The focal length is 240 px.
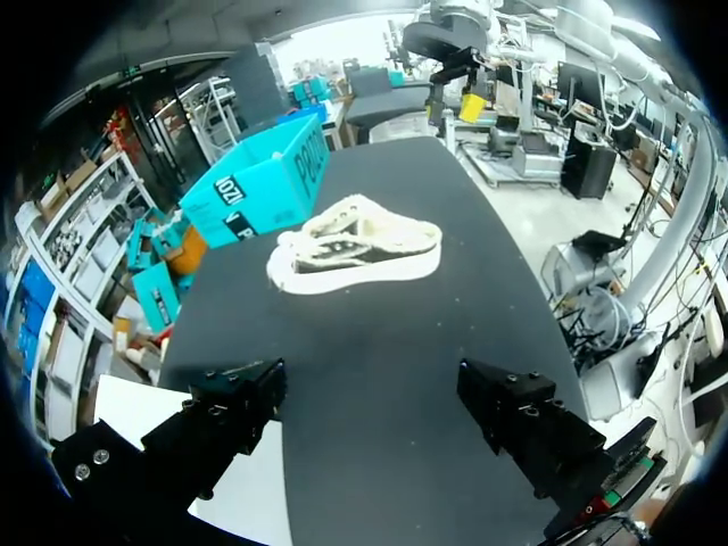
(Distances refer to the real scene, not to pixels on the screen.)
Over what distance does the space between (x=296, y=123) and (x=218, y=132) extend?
341.8 cm

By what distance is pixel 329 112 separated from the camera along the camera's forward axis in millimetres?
1318

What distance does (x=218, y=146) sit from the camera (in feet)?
9.180

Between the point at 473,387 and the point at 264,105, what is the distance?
1816 millimetres

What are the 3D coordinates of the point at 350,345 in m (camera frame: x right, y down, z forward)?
(-0.025, 0.084, 0.298)

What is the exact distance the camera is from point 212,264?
47.7 centimetres

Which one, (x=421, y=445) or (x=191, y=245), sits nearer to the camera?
(x=421, y=445)

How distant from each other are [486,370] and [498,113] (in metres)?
3.268

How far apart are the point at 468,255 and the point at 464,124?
9.647 ft

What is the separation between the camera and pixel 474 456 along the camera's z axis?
0.183 metres

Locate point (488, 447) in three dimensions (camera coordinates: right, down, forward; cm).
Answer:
(12.5, 17.8, 18.6)

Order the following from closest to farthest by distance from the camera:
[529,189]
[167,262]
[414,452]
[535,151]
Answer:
[414,452] → [167,262] → [535,151] → [529,189]

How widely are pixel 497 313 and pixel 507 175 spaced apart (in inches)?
72.22

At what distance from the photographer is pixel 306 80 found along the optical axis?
125.4 centimetres

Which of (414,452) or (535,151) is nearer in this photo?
(414,452)

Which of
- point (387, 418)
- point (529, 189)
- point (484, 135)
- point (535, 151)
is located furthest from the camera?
point (484, 135)

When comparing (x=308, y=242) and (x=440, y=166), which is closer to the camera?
(x=308, y=242)

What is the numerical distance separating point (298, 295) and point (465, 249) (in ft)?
0.899

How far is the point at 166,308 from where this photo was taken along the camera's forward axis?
3.674 feet

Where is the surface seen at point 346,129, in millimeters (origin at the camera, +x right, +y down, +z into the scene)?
(-152, -945, 1296)

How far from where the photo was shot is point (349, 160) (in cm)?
65.6

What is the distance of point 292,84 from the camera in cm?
126.2

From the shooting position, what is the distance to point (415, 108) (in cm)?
106.6
